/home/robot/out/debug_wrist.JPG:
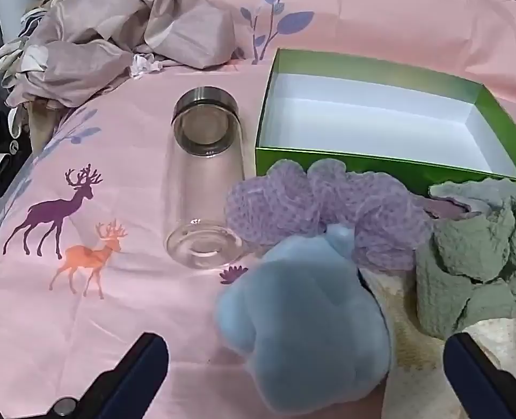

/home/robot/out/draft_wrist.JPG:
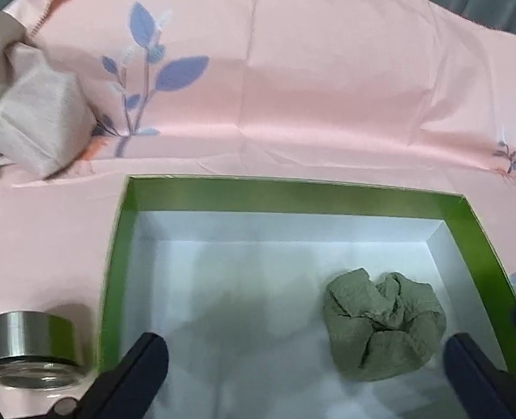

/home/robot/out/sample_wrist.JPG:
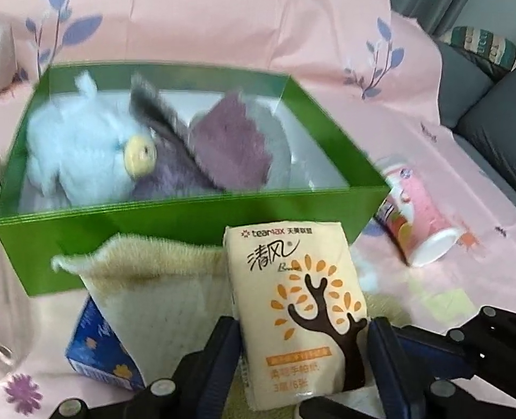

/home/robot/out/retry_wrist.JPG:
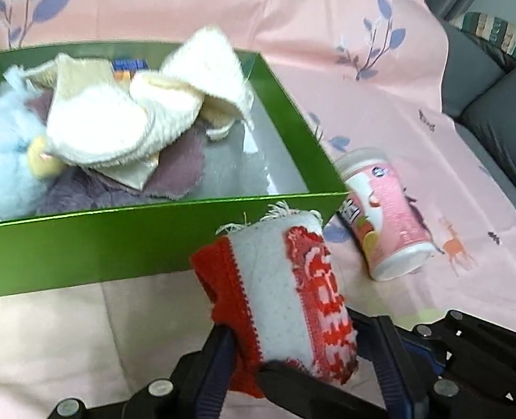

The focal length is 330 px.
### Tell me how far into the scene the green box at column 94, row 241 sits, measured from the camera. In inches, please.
around 6.0 inches

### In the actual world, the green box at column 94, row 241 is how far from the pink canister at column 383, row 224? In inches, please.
around 7.9 inches

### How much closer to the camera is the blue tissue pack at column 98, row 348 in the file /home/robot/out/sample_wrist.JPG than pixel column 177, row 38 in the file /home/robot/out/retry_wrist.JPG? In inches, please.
11.4 inches

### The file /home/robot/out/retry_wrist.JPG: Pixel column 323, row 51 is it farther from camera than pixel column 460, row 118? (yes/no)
no

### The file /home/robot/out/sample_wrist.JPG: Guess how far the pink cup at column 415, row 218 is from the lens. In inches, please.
around 10.7 inches

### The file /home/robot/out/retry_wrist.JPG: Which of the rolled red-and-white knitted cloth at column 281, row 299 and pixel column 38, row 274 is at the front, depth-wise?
the rolled red-and-white knitted cloth at column 281, row 299

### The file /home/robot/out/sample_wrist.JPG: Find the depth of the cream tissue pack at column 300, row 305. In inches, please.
around 4.6 inches

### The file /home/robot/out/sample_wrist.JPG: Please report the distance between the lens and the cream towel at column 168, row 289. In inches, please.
around 6.4 inches

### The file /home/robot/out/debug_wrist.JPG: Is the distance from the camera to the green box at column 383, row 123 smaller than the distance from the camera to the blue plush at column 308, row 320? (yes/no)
no

